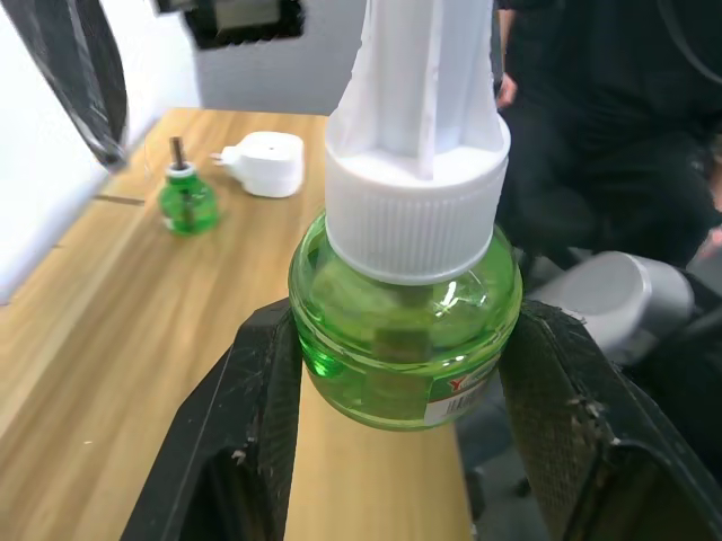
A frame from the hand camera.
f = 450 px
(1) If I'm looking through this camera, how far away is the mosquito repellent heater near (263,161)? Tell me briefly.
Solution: About 407 mm from the camera.
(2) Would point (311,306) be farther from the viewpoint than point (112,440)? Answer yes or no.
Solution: no
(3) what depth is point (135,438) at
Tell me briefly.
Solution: It's 226 mm away.
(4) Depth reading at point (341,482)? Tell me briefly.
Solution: I'd say 217 mm.
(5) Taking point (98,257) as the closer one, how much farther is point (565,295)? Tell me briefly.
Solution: Roughly 136 mm.
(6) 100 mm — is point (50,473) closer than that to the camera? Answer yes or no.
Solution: no
